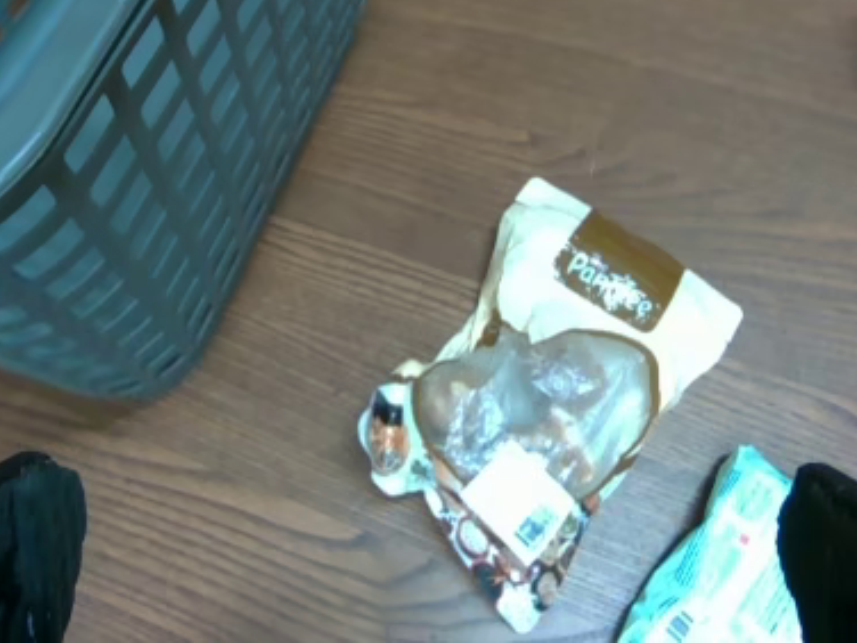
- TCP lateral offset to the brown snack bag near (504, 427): 1.7 inches right.
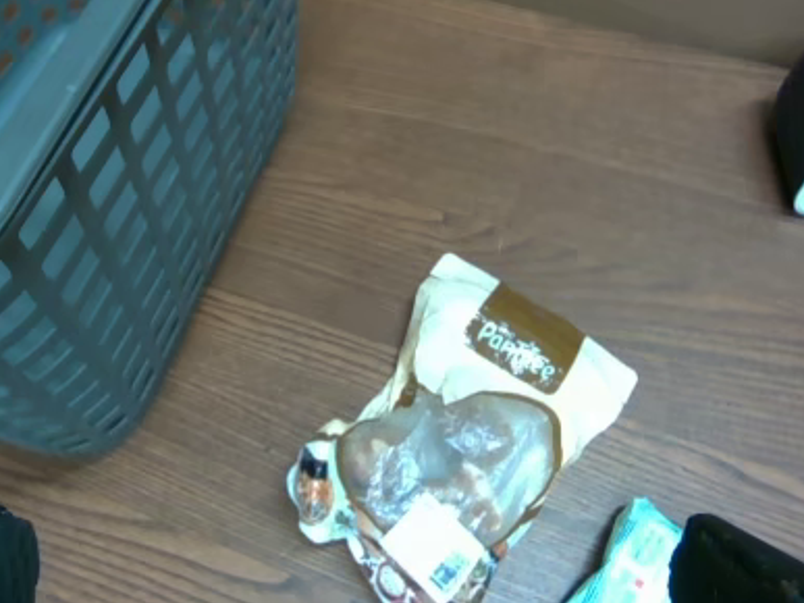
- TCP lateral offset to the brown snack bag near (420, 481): 1.7 inches right.
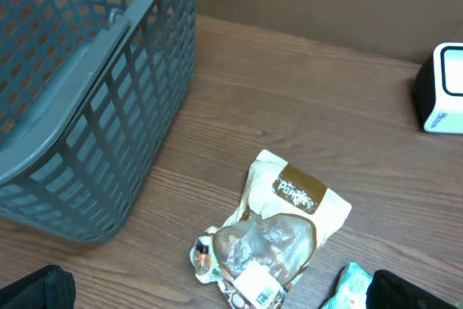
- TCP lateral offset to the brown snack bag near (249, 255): 1.6 inches right.
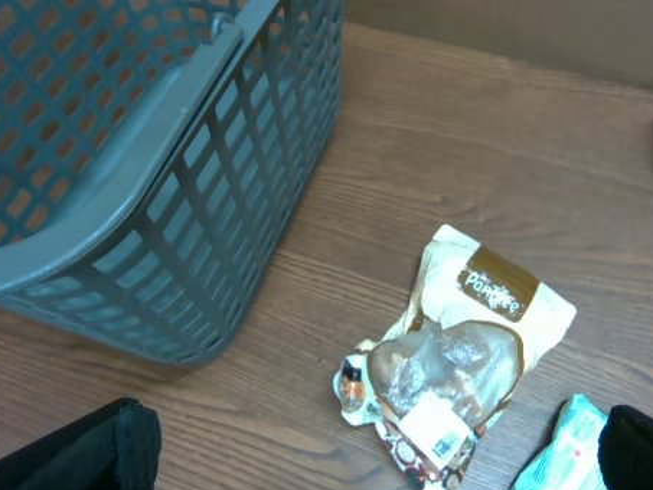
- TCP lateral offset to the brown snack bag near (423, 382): 1.6 inches right.
